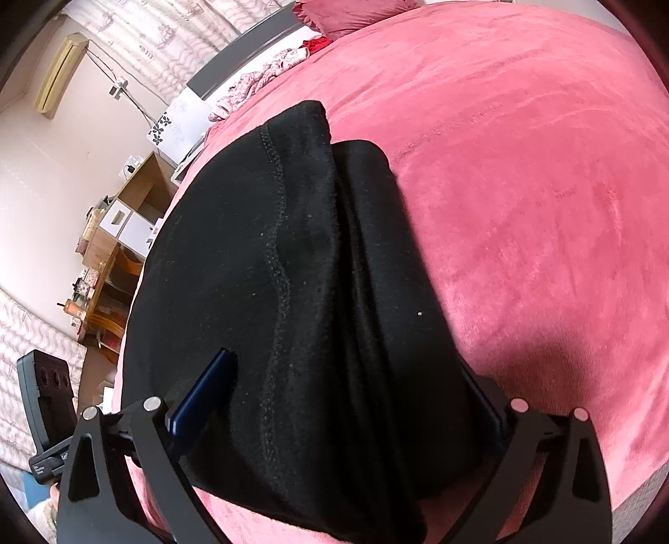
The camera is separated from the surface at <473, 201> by 5 inches.
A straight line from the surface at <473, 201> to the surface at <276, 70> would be 60 inches long.
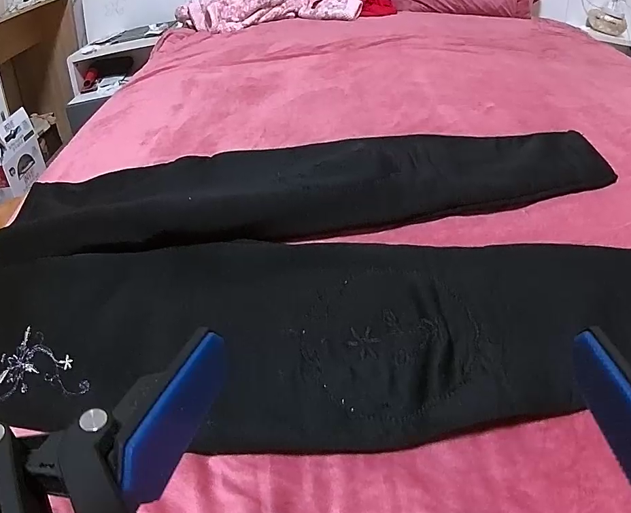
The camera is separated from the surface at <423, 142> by 20 inches.
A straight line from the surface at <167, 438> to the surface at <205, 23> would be 61 inches long.
